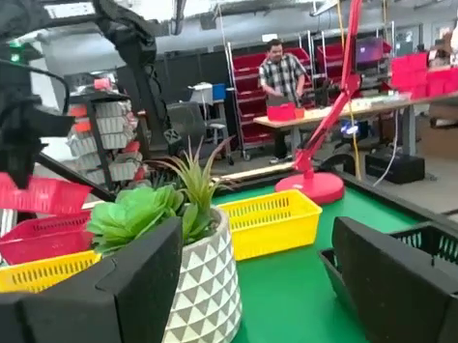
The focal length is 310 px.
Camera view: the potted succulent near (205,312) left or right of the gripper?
To grasp the potted succulent near (205,312), the jaws have to slide left.
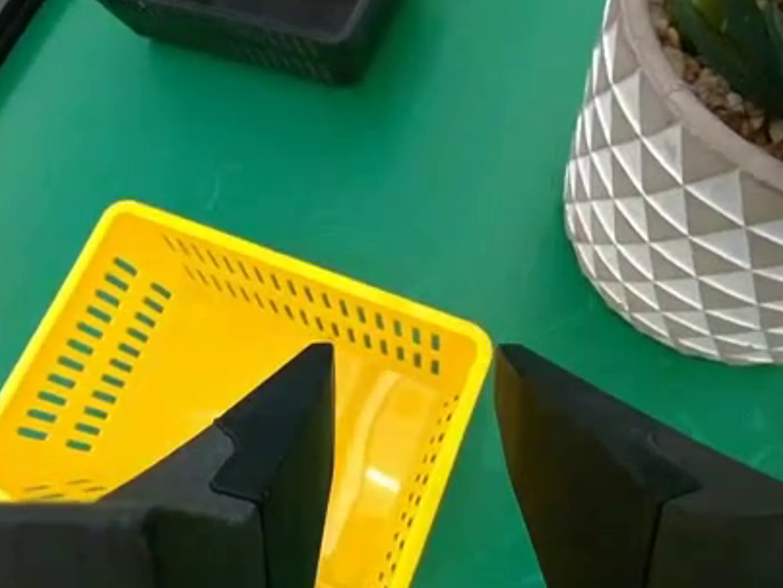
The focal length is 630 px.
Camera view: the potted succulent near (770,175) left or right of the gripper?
To grasp the potted succulent near (770,175), the jaws have to slide right.
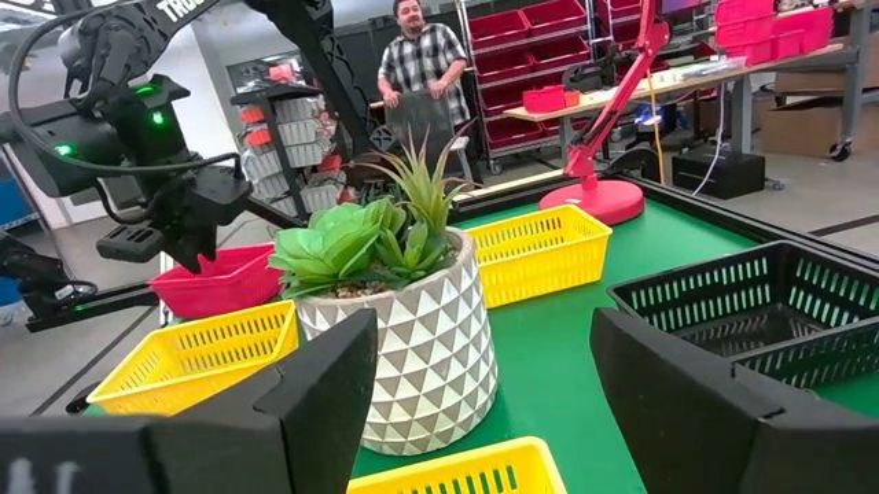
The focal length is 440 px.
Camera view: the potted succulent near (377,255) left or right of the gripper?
To grasp the potted succulent near (377,255), the jaws have to slide left.
